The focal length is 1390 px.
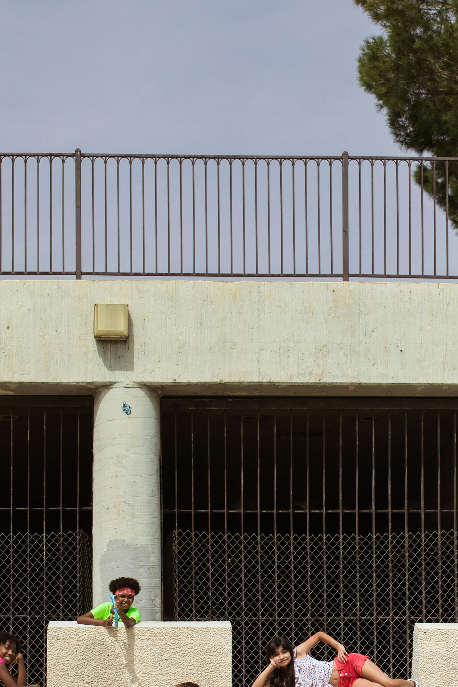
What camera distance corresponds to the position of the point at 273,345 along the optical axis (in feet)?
36.8

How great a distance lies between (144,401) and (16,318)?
4.00ft

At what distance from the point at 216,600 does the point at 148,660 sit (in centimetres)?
418

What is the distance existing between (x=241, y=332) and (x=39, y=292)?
165cm

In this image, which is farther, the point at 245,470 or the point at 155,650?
the point at 245,470

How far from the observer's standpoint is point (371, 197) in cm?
1206

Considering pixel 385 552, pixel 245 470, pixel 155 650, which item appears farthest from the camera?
pixel 245 470

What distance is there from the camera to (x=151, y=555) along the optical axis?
1102cm

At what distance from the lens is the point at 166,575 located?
41.3 feet

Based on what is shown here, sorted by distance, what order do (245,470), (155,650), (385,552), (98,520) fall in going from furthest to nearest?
(245,470), (385,552), (98,520), (155,650)

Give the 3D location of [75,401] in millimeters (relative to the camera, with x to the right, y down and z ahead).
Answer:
(-1350, 508, 12220)

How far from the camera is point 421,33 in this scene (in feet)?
61.9

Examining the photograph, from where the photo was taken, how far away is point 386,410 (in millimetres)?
12168

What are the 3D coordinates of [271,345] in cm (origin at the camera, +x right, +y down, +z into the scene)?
(34, 2, 1122)

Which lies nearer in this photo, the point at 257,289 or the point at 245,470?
the point at 257,289

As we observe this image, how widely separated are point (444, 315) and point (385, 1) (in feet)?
28.6

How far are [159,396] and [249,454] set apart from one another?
6.24 m

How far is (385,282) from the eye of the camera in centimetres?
1140

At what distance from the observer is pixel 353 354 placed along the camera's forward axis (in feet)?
36.9

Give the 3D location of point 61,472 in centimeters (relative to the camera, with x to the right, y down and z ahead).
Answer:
(-127, 98, 1053)

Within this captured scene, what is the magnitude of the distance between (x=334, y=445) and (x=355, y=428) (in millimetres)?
3275

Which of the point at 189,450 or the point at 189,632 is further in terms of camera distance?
the point at 189,450

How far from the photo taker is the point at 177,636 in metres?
8.51
